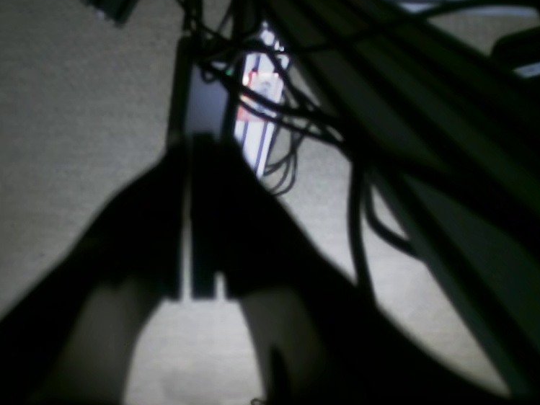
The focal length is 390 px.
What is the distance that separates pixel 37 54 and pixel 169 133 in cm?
22.4

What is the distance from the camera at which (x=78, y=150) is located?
61.8cm

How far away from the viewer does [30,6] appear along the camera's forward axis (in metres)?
0.47

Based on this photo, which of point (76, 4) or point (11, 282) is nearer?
point (76, 4)

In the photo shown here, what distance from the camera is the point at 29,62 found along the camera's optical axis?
0.52 meters

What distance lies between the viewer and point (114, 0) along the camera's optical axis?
456mm

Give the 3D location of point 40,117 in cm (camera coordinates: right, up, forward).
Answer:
(-36.3, 13.5, 57.0)

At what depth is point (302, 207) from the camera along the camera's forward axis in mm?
797

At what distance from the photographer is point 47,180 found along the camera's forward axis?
0.65 metres

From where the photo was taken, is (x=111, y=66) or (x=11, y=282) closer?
(x=111, y=66)

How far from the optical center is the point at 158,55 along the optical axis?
54.2cm

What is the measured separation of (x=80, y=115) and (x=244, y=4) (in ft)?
0.98

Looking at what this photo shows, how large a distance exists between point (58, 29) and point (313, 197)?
1.706ft

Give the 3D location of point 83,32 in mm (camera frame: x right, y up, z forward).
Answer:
(-256, 236, 503)

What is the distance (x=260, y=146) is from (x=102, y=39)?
28.8cm

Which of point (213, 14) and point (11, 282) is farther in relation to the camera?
point (11, 282)

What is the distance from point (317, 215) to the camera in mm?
810

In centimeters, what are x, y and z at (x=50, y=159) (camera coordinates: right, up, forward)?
(-37.7, 7.4, 62.0)

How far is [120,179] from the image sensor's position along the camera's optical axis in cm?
66.9

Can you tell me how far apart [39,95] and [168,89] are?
0.20 m

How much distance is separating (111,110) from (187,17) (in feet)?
0.61
